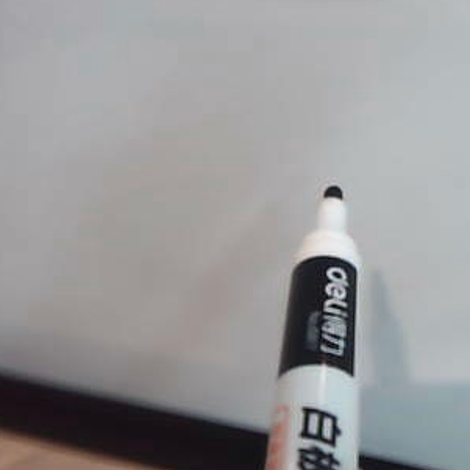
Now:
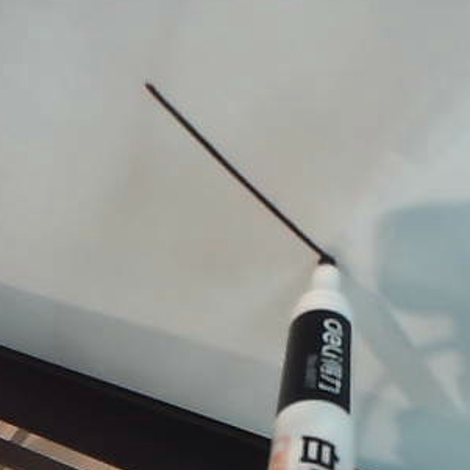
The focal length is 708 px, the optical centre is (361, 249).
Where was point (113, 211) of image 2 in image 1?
[19, 176]
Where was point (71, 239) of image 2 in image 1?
out of view
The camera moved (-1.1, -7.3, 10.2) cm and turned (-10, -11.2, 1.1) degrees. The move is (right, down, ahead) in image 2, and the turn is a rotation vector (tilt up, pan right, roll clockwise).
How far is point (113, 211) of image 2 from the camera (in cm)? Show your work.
Same point in image 1: (19, 176)
Lens distortion: small
Corrected for the turn = (19, 176) rotated by (10, 11.2, -1.1) degrees = (167, 62)
Disparity in y = 62 - 211 = -149 px
Pixels from centre = 62 - 249 = -187 px
Depth = (focal length × move down - pixels from centre × move ahead) / disparity = (708 × (-7.3) - (-187) × 10.2) / (-149) = (-5168.4 - (-1907.4)) / (-149) = -3261 / (-149) = 21.9 cm
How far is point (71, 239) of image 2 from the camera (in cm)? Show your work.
Same point in image 1: out of view, so can't triangulate
Estimated depth ≈ 24.8 cm
